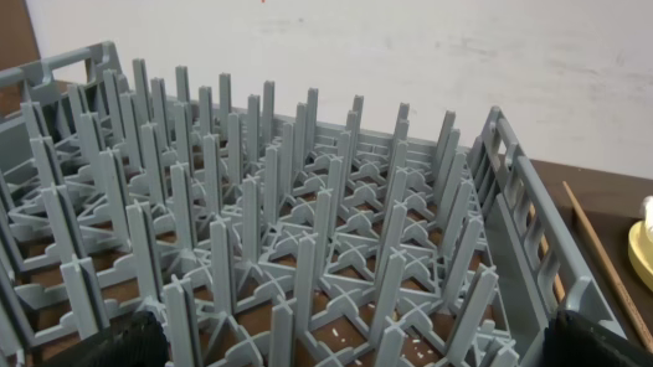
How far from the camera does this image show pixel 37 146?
30.3 centimetres

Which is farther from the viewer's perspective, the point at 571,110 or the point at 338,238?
the point at 571,110

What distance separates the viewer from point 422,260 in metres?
0.341

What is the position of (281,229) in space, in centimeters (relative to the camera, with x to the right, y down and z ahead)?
(-4.0, 4.2, 36.4)

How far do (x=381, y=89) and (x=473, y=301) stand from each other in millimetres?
406

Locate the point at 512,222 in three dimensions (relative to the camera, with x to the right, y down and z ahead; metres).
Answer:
(0.157, 0.033, 0.331)

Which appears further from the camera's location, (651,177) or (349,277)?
(651,177)

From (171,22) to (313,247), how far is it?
49.4cm

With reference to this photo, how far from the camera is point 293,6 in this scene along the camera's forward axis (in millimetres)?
554

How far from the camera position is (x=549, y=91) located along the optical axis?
54.4cm

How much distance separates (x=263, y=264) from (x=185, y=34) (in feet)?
1.377

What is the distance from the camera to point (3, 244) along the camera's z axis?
0.284 metres

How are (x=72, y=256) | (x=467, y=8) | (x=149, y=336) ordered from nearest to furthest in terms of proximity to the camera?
(x=149, y=336), (x=72, y=256), (x=467, y=8)

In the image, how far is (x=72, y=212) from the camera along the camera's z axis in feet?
0.866

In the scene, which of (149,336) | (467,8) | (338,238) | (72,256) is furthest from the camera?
(467,8)

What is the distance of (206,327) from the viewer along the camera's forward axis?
0.277 meters

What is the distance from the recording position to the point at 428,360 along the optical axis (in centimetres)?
27.1

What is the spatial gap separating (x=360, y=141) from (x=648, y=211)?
0.336 m

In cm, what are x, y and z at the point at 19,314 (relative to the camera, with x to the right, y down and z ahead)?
(-17.6, 7.5, 23.9)

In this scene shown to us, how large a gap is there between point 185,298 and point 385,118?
1.510 feet

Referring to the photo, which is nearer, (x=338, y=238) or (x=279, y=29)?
(x=338, y=238)

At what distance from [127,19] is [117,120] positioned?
0.213 m

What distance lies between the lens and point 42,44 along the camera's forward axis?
0.643 meters
